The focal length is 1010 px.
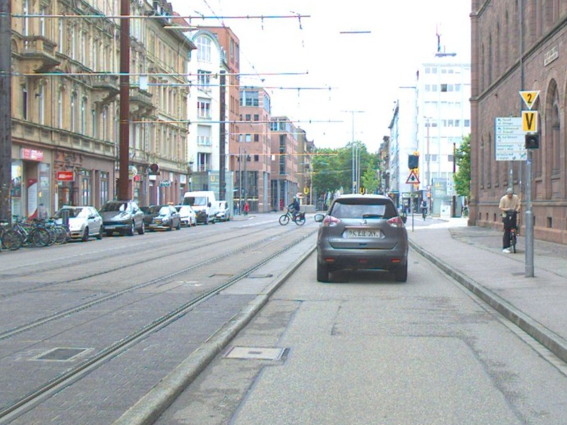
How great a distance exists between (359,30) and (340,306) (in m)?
38.8

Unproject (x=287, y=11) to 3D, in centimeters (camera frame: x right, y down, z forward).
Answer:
(14, -685, 3606)

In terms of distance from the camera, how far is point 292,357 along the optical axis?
1008 cm

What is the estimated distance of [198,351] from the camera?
32.5 ft

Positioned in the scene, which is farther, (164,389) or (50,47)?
(50,47)

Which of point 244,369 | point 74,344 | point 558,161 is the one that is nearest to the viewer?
point 244,369

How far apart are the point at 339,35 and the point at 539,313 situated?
1604 inches

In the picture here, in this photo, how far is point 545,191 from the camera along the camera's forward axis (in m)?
37.5

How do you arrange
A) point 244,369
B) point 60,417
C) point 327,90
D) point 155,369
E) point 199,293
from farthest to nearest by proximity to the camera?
point 327,90, point 199,293, point 244,369, point 155,369, point 60,417

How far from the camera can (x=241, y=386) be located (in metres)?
8.67

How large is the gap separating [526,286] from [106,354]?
9.68m

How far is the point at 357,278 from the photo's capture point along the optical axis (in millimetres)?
20901

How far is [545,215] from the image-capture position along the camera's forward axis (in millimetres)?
36844

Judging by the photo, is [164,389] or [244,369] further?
[244,369]

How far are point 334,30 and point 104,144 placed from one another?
19805 mm

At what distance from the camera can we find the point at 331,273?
755 inches

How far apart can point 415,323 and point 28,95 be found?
137ft

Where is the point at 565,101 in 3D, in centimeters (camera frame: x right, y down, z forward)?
(962, -360, 3369)

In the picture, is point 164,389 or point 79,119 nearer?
point 164,389

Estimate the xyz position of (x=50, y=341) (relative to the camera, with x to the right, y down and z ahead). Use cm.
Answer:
(-244, 129, 1092)

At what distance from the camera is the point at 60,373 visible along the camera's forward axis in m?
8.71

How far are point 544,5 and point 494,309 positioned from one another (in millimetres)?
24671

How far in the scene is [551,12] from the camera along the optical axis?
3716 cm
